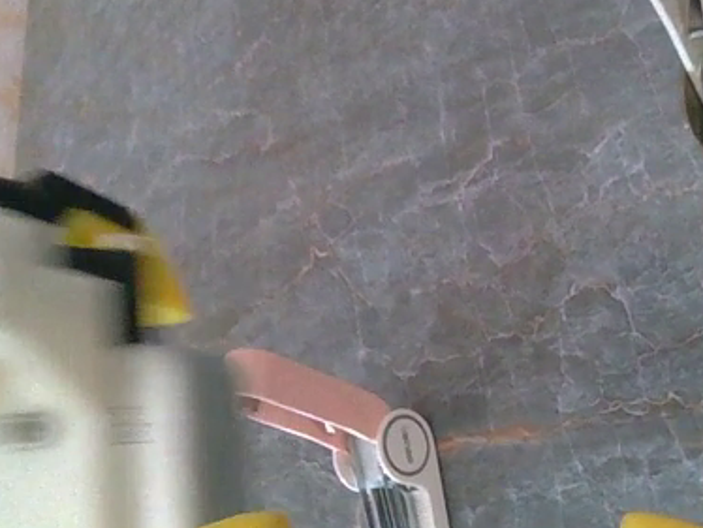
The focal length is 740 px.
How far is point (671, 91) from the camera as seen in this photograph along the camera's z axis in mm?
197

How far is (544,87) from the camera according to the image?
233mm

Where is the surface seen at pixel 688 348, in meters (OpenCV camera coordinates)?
(0.091, 0.023, 0.189)

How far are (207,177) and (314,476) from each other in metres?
0.17

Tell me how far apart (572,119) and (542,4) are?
0.138ft

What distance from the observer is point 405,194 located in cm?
28.2

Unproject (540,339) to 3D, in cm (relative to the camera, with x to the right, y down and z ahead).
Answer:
(6.0, 2.4, 22.8)

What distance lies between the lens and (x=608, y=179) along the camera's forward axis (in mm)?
212

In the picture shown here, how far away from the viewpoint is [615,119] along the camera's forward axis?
21.1cm

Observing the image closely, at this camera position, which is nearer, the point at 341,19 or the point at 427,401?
the point at 427,401

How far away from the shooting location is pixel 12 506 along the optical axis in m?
0.11

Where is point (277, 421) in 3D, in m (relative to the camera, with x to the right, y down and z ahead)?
(-0.024, 0.052, 0.245)

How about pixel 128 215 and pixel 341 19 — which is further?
pixel 341 19

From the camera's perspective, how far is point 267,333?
351 millimetres

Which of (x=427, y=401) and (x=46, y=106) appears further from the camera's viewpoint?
(x=46, y=106)

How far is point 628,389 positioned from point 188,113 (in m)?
0.30

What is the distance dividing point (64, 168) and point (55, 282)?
506mm

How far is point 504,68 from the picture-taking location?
0.25 meters

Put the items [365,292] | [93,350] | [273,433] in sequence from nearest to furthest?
[93,350] → [365,292] → [273,433]

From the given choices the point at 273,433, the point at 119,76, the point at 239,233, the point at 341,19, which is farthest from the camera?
the point at 119,76

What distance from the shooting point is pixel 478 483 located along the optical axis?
0.24 m

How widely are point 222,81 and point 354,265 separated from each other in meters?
0.15

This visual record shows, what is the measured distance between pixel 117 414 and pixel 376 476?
0.531 ft
